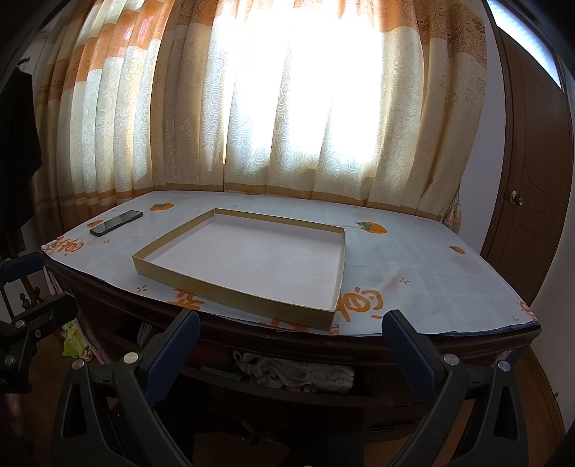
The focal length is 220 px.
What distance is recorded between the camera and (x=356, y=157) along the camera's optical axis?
24.01 inches

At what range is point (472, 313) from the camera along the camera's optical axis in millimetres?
232

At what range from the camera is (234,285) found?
0.912 feet

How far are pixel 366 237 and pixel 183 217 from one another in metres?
0.42

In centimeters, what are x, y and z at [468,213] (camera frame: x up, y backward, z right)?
(13.4, -64.0, 68.6)

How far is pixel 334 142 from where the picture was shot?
1.940 ft

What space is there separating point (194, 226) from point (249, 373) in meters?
0.29

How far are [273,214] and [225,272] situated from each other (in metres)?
0.27

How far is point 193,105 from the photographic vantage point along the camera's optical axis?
563 millimetres

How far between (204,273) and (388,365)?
0.28 m

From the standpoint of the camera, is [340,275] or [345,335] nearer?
[345,335]

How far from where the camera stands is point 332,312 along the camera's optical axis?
0.21 metres

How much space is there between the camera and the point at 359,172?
2.065 feet

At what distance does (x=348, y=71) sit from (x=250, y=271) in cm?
63.0

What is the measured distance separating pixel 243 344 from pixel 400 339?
0.629ft

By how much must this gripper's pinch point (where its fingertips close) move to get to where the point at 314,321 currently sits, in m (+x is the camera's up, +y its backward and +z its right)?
(-0.039, -0.088, 0.024)

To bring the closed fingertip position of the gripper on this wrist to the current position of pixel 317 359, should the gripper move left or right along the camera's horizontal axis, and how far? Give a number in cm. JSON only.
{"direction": "right", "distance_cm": 3.0}

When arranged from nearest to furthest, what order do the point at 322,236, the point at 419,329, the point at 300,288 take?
the point at 419,329
the point at 300,288
the point at 322,236

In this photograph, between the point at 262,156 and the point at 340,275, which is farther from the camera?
the point at 262,156

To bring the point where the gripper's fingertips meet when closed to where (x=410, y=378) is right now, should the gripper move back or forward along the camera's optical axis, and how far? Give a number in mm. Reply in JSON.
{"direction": "back", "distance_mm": 64}

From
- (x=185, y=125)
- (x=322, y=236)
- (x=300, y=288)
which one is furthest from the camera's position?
(x=185, y=125)

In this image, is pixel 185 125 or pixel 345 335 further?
pixel 185 125

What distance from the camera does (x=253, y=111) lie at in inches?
22.33

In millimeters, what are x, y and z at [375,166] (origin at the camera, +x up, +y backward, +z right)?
(254, -617, 265)

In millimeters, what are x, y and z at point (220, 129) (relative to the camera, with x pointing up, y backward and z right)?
(376, -603, -222)

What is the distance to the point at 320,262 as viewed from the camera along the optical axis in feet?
1.15

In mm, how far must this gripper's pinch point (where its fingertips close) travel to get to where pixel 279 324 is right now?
102
